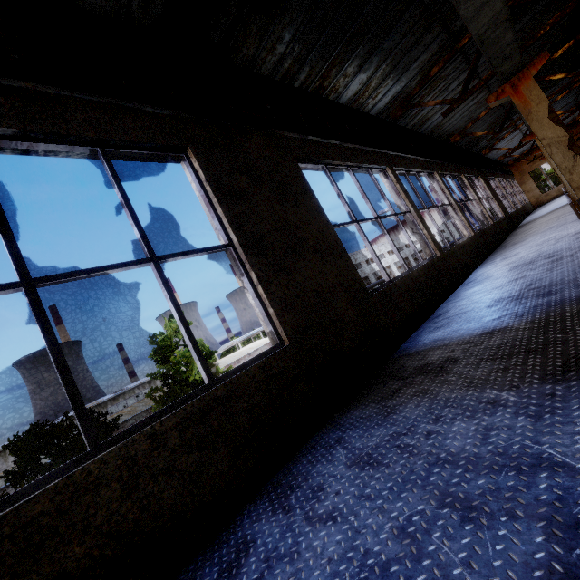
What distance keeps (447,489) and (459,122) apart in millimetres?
15395

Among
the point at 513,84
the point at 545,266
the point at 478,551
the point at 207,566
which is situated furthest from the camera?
the point at 513,84

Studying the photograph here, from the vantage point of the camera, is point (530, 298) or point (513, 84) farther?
point (513, 84)

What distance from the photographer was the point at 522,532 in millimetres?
1098

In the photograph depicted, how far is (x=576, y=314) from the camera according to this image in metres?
2.58

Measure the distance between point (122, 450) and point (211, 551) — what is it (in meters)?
0.90

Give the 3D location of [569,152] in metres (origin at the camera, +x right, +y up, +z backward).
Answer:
(6.16, 3.02, -6.39)

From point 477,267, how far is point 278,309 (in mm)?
7967

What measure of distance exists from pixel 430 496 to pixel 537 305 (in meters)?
2.88

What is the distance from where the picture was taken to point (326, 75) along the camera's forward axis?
20.4 feet

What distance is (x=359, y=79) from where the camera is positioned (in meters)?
6.86

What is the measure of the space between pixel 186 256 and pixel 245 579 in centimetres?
251

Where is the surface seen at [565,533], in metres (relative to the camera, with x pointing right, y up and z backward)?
(0.97, -0.86, -1.02)

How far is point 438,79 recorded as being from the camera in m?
8.58

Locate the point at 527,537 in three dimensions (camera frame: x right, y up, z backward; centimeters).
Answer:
(88, -91, -107)

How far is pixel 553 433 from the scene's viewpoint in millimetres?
1466

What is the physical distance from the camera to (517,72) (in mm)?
6559

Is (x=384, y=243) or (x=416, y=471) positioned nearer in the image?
(x=416, y=471)

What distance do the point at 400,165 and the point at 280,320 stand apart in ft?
23.2

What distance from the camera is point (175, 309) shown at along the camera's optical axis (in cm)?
266

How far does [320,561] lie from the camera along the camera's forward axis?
1433 mm

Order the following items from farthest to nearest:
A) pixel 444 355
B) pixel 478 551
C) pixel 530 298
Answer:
pixel 530 298 > pixel 444 355 > pixel 478 551

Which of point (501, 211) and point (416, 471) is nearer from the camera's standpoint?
point (416, 471)
